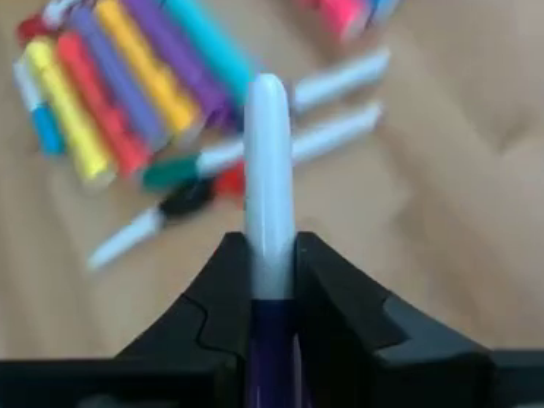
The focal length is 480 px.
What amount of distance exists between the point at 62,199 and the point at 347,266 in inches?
9.75

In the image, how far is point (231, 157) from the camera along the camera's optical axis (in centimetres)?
25.0

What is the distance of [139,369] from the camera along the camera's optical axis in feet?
0.113

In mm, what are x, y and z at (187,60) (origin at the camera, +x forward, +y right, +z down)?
(264, -48, -82)

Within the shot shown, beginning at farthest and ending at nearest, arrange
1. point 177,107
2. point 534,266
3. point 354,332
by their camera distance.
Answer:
point 177,107
point 534,266
point 354,332

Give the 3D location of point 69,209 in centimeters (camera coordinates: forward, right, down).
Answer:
(28.6, -12.5, 0.4)

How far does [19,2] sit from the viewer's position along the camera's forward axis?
340mm

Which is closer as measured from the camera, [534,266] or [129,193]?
[534,266]

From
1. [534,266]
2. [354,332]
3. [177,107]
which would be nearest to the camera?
[354,332]

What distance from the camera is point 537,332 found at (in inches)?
7.92

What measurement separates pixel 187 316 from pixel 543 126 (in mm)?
203

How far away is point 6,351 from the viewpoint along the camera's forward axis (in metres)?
0.279

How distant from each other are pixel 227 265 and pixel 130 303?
191 mm

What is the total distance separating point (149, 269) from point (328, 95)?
0.134 m

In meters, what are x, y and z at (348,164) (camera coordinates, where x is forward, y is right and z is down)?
(0.239, 0.037, -0.020)

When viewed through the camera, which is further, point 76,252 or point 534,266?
point 76,252

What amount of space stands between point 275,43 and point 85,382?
254 mm

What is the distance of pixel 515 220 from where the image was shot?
8.32 inches

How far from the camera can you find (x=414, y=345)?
0.063m

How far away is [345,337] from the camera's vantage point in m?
0.072

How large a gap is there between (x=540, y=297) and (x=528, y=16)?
0.128m

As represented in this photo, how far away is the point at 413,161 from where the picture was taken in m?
0.229
